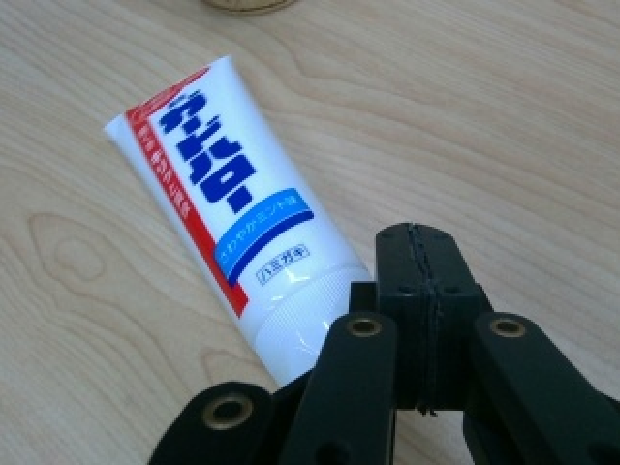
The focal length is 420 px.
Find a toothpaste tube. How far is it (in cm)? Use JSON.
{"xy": [279, 264], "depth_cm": 12.8}
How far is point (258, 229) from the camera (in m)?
0.13
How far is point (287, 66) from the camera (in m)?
0.20
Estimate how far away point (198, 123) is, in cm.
15.3
